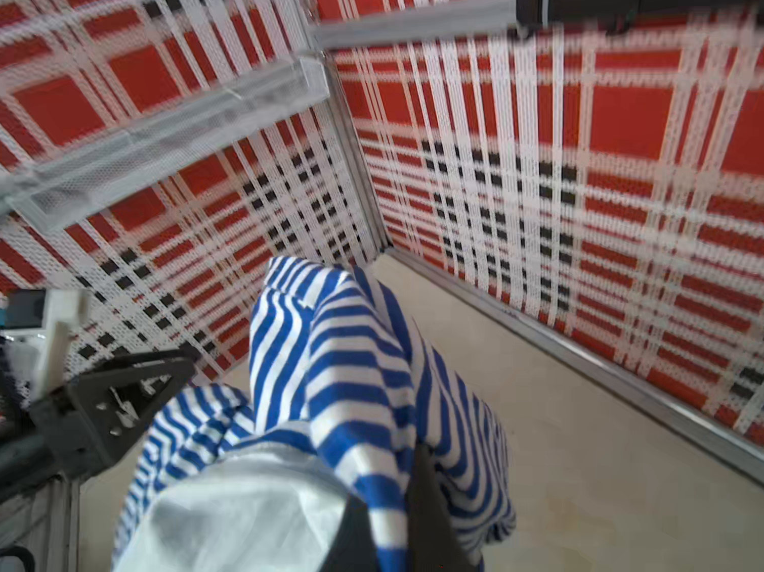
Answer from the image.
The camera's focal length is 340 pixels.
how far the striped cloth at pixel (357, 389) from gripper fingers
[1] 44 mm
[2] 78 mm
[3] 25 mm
[3]
